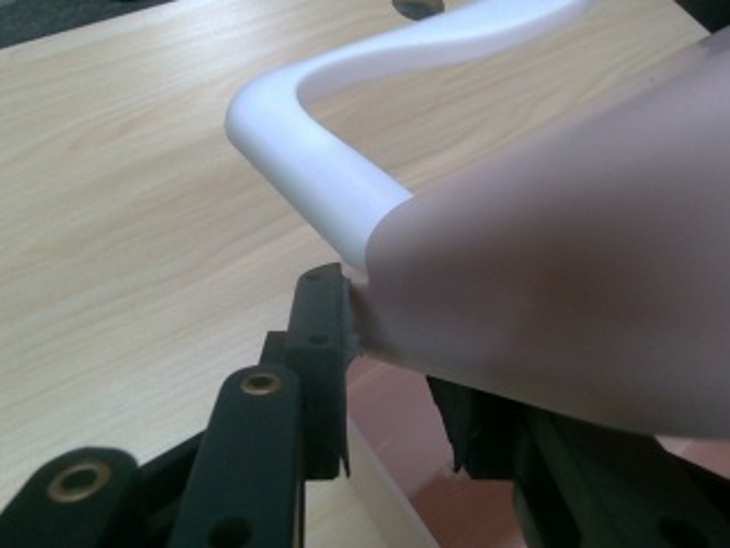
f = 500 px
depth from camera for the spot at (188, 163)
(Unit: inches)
Approximately 13.6 inches.
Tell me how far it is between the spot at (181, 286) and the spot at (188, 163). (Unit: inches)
About 3.7 inches apart.
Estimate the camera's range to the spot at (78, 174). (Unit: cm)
I'd estimate 32.7 centimeters.
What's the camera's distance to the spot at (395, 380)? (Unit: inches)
Roughly 11.9 inches.
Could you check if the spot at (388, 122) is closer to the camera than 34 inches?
Yes.
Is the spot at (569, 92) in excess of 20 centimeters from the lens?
Yes.
